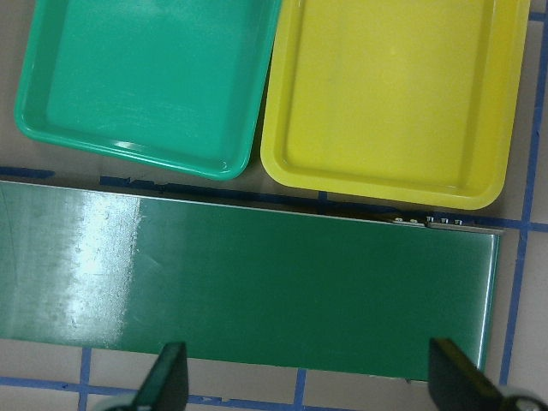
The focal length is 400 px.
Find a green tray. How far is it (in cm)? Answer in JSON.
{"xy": [155, 83], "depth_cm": 43.5}
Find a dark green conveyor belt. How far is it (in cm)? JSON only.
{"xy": [118, 271], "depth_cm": 37.7}
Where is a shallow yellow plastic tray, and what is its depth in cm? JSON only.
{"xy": [392, 93], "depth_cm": 44.2}
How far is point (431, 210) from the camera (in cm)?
45.0
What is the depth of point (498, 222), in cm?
45.2
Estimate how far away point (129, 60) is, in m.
0.433
